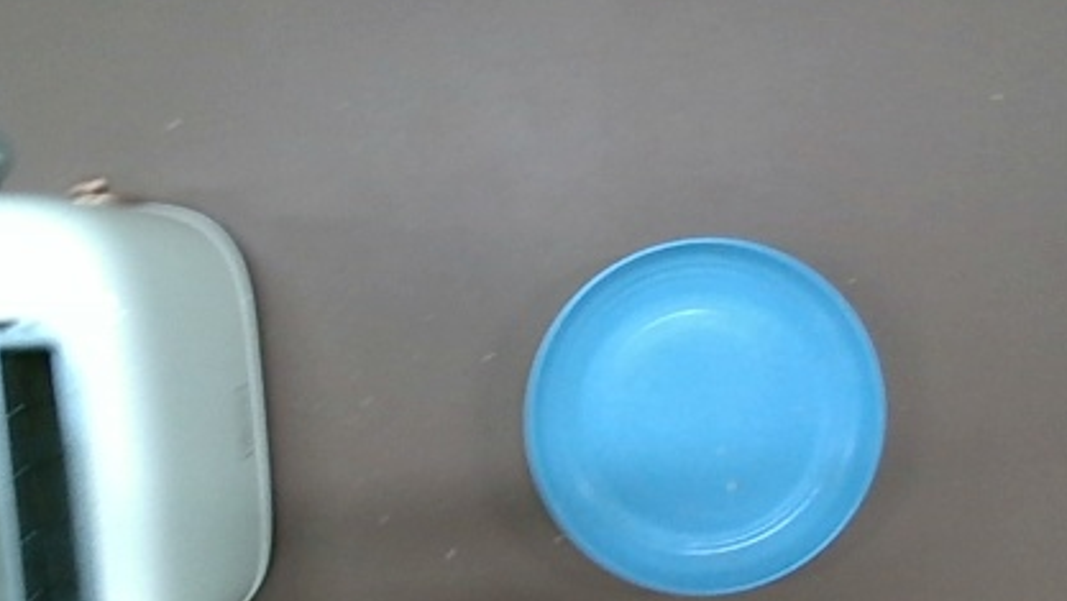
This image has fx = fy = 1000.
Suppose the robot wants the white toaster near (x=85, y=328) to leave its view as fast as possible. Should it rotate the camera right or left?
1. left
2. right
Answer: 2
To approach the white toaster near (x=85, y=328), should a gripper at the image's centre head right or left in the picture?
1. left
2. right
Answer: 1
